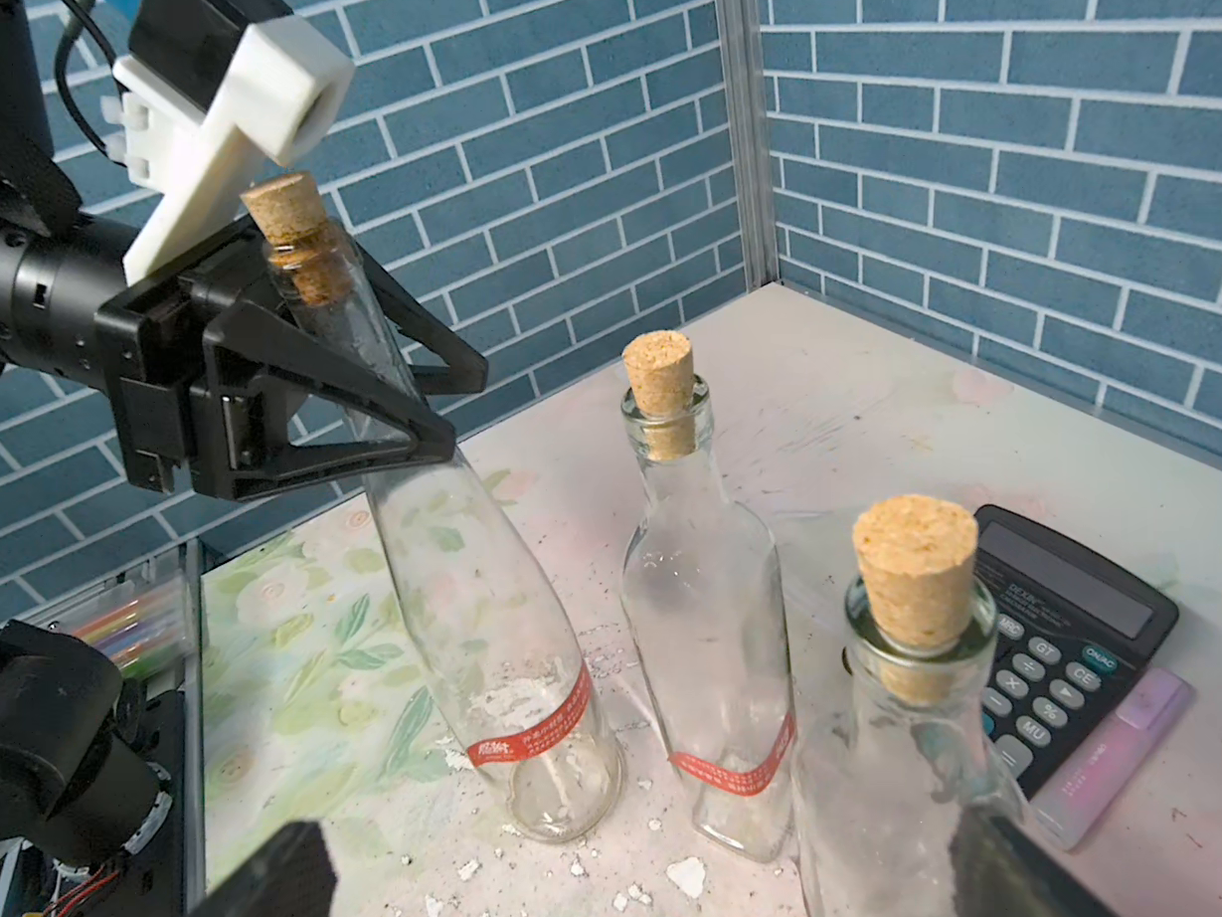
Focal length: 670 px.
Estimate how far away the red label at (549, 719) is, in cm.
31.2
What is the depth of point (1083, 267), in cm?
55.9
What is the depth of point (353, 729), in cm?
48.0
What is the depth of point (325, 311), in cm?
21.8
